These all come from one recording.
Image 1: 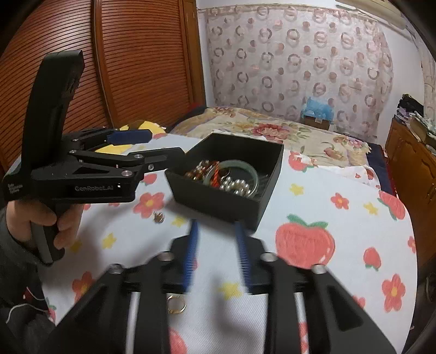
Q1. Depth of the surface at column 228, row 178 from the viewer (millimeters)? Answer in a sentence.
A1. It's about 240 mm away.

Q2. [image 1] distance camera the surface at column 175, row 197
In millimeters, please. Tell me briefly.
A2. 238 mm, roughly.

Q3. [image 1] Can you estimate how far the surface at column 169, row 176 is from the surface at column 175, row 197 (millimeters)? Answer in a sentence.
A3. That's roughly 40 mm.

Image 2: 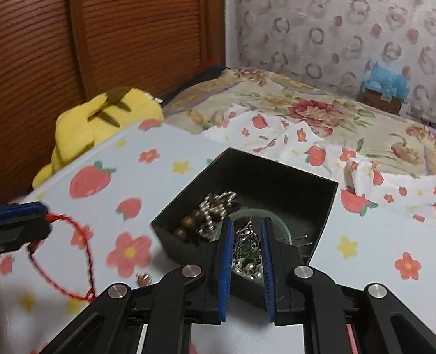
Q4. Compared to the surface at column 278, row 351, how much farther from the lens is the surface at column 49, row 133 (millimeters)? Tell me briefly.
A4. Roughly 593 mm farther from the camera.

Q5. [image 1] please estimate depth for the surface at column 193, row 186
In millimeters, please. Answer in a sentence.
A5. It's 197 mm away.

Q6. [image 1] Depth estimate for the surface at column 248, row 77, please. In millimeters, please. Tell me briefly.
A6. Roughly 1761 mm from the viewpoint.

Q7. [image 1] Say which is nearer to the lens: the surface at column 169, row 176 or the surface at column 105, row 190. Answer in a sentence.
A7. The surface at column 105, row 190 is closest.

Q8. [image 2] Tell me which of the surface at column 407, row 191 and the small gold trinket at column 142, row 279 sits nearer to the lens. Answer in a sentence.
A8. The small gold trinket at column 142, row 279 is closer.

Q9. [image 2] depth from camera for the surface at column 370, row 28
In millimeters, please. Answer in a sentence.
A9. The depth is 1291 mm.

